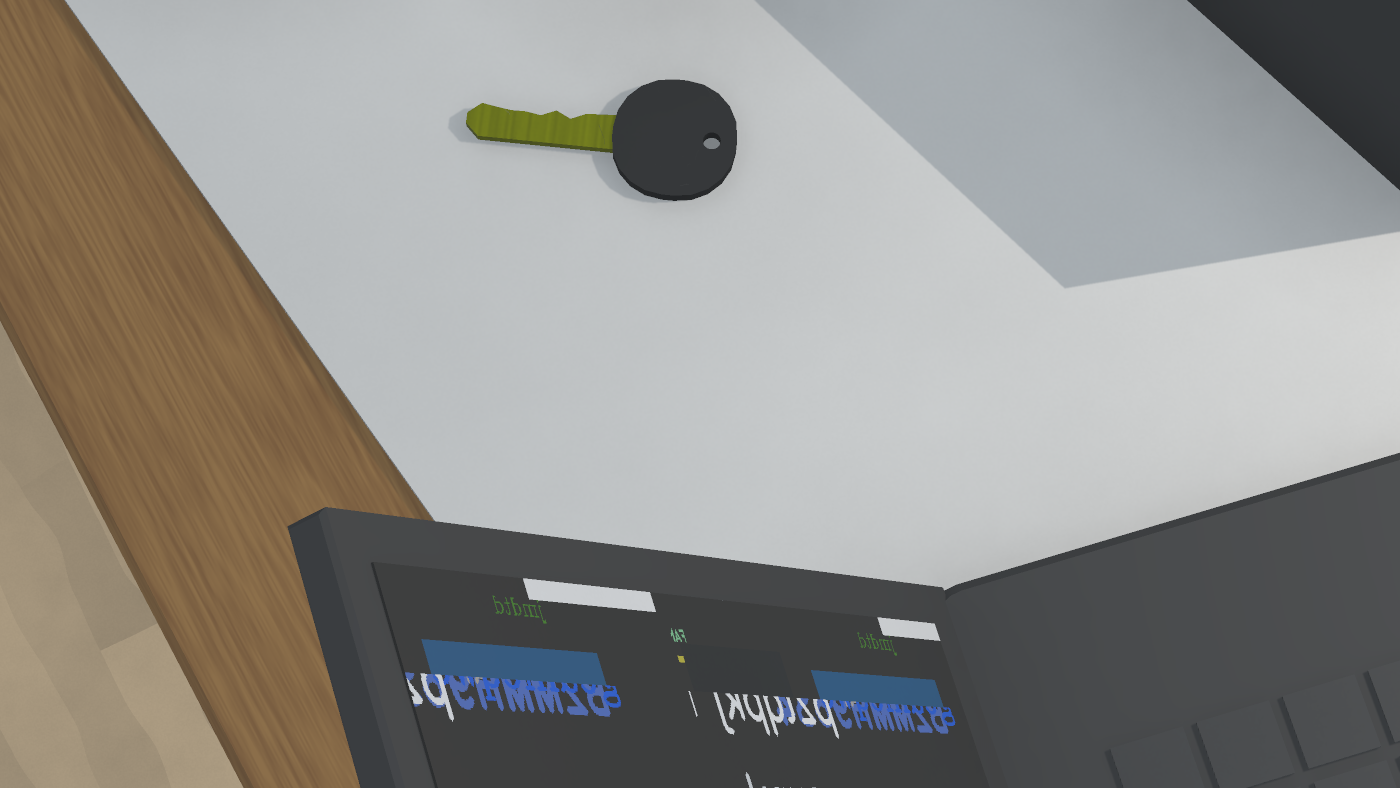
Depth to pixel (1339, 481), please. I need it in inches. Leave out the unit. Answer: 28.8
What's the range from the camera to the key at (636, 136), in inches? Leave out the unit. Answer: 30.1
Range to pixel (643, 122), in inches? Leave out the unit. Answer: 30.2
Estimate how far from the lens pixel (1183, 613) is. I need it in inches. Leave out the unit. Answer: 28.5
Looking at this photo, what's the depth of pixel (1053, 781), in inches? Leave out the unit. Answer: 28.0
